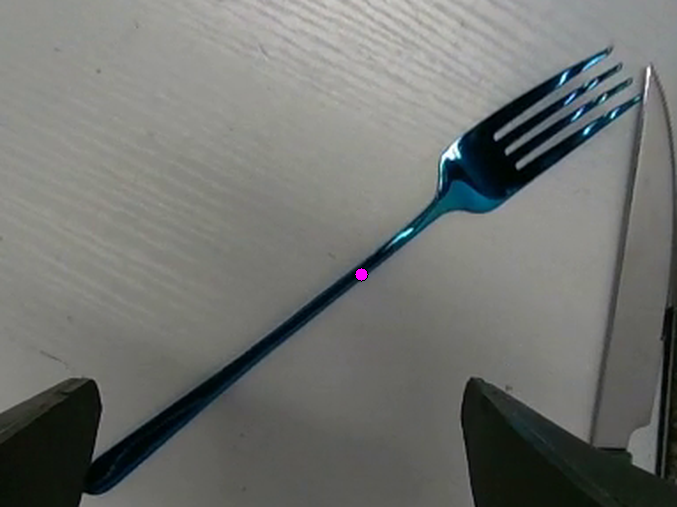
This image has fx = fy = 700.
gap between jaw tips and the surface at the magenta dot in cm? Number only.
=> 8.0
